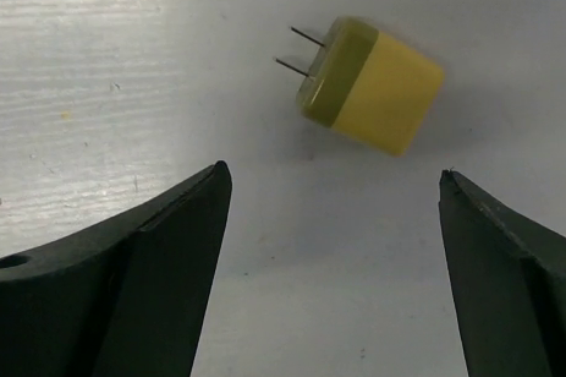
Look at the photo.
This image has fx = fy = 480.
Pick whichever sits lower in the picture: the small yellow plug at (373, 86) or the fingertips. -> The fingertips.
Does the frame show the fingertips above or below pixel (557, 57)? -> Below.
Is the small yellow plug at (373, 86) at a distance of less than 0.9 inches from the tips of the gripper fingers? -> No.
